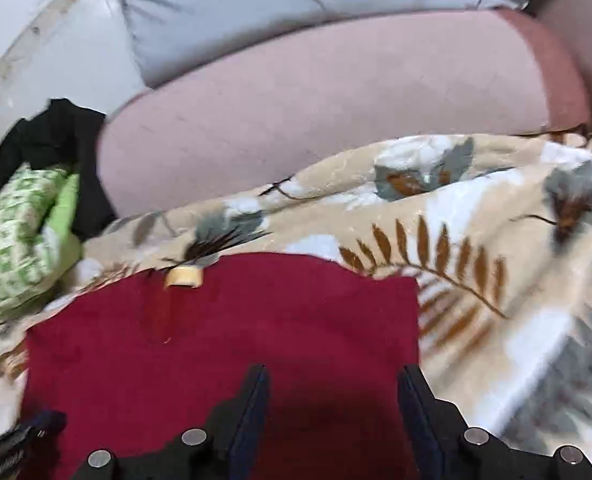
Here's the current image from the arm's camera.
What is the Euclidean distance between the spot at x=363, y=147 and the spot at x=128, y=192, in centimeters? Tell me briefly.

The direct distance between the spot at x=363, y=147 and the spot at x=128, y=192 works out to 32.5cm.

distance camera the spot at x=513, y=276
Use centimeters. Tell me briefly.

The z-distance from the camera to the spot at x=513, y=276 is 19.9cm.

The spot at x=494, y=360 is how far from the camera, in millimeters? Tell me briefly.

The depth of the spot at x=494, y=360 is 156mm.

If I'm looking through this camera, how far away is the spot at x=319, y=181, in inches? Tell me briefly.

The spot at x=319, y=181 has a depth from the camera of 14.0in.

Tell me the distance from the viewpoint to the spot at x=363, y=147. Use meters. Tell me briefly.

The camera is separated from the spot at x=363, y=147 by 0.353m.

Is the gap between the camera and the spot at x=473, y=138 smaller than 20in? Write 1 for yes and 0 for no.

1

